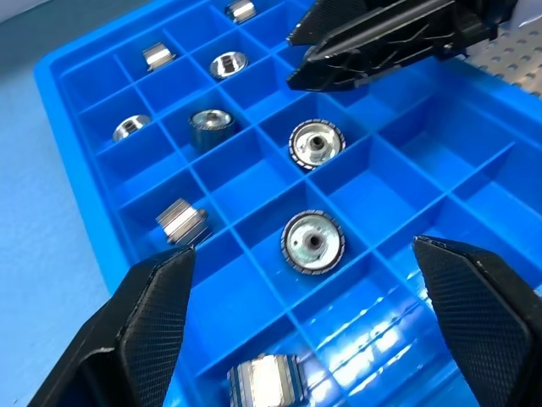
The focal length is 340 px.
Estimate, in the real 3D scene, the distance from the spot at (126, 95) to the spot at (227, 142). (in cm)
9.7
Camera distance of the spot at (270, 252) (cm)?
20.1
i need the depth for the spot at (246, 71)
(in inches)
9.6
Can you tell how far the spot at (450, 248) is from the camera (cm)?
8.6
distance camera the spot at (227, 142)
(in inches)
8.3
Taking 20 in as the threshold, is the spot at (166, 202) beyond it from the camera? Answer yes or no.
No
